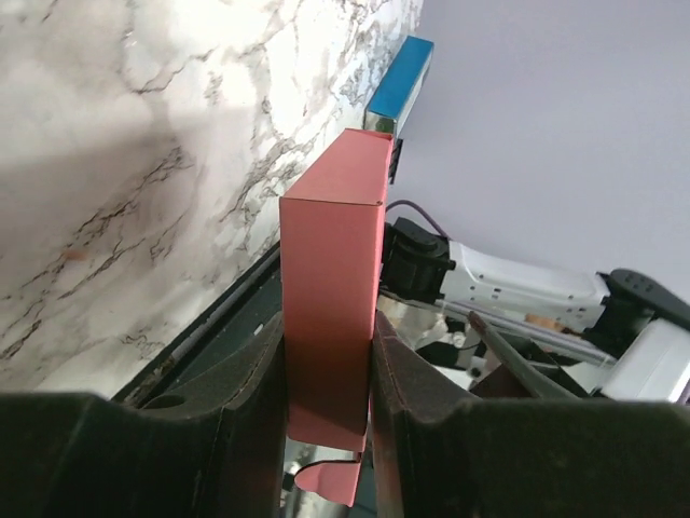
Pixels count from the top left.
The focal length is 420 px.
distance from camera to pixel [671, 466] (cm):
3
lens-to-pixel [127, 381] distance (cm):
23
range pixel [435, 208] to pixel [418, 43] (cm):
33
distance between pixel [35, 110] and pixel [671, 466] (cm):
17
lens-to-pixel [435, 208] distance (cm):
84
